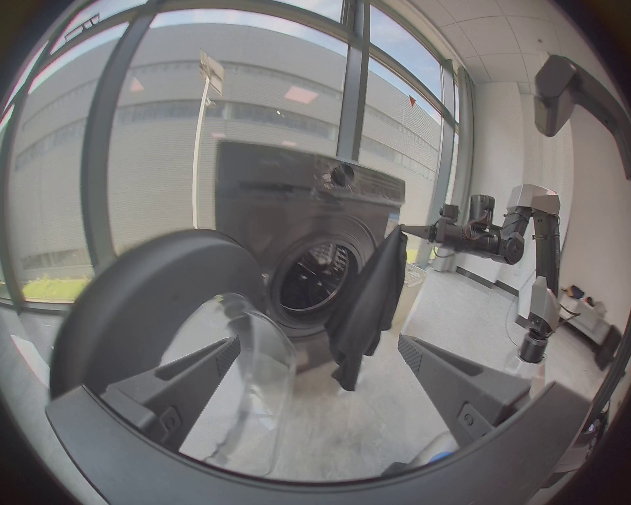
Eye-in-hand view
- Estimate the real-world distance between pixel [328, 303] and pixel [279, 170]. In cm, please. Leave out the unit.
= 51.3
- Pixel [288, 358] and pixel [281, 178]: distance? In cm, please. Leave out the unit.
= 37.2
- Less than 30 centimetres between the lens and pixel [362, 244]?
= no
- Which sits closer to the camera, pixel [333, 383] or pixel [279, 170], in this frame?
= pixel [279, 170]
